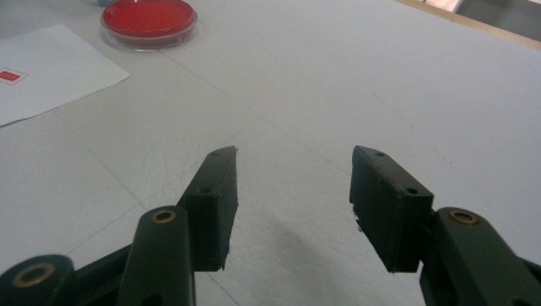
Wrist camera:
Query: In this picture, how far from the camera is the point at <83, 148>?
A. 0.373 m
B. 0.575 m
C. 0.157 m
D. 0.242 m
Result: C.
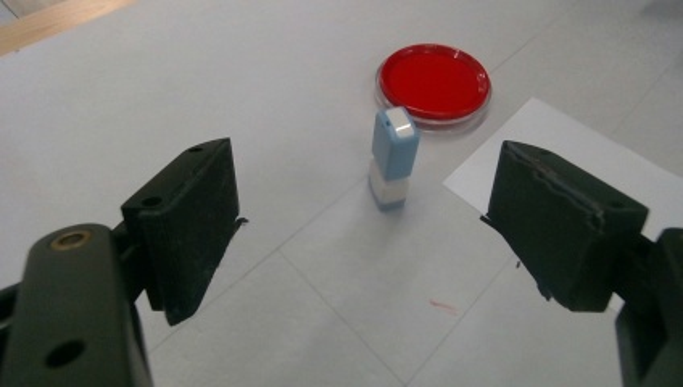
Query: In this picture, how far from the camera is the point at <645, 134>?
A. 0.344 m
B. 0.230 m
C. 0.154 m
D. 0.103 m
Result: B.
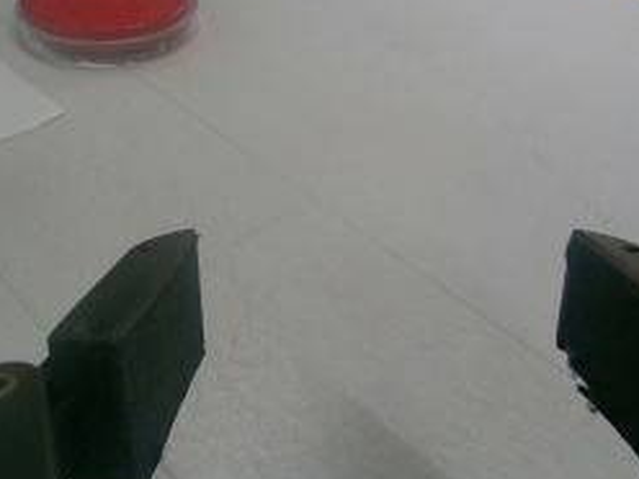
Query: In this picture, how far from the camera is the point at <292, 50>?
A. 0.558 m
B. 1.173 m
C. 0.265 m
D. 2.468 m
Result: C.
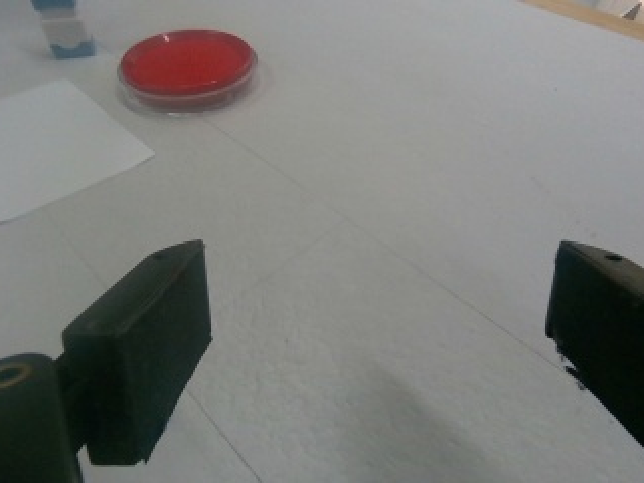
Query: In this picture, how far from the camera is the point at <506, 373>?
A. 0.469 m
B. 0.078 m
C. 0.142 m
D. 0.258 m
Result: C.
